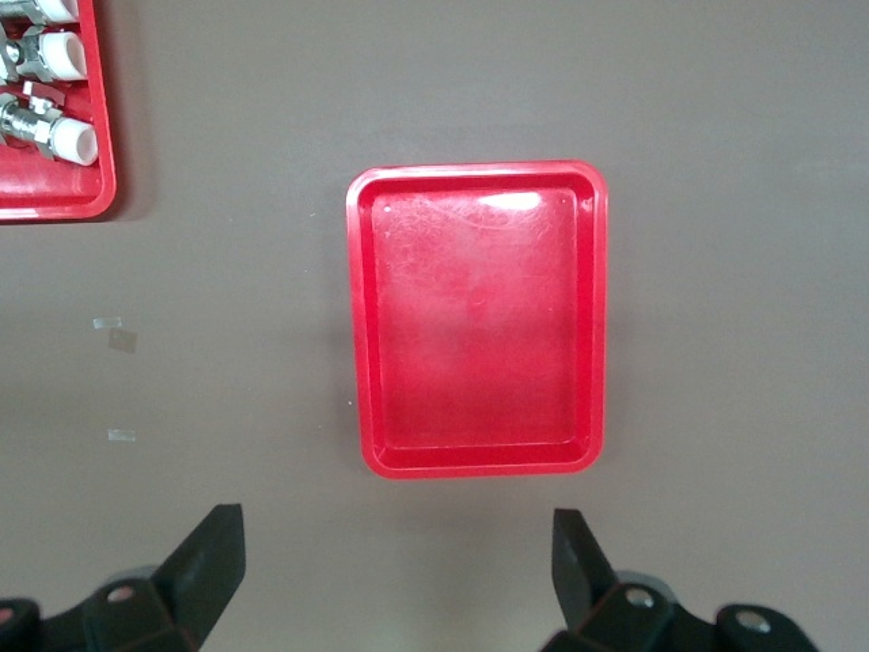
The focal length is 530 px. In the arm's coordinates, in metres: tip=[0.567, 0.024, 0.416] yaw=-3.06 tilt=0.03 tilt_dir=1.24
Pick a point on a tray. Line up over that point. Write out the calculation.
Tray: at (478, 261)
Spot straight below the gripper: (428, 328)
Gap right in the picture ≈ 0.055 m
Gap up in the picture ≈ 0.073 m
Picture right, in the arm's axes = (cos(yaw), sin(yaw)) = (cos(-3.06), sin(-3.06)) = (-0.997, -0.082)
Picture up, in the arm's axes = (-sin(yaw), cos(yaw)) = (0.082, -0.997)
Move = gap right · picture right + gap up · picture up = 0.055 · (-0.997, -0.082) + 0.073 · (0.082, -0.997) = (-0.049, -0.077) m
New position = tip + move = (0.567, 0.024) + (-0.049, -0.077) = (0.518, -0.053) m
Length of the move = √((-0.049)² + (-0.077)²) = 0.091 m
Lined up to begin with (within 0.02 m)? 0.091 ≥ 0.02, so no
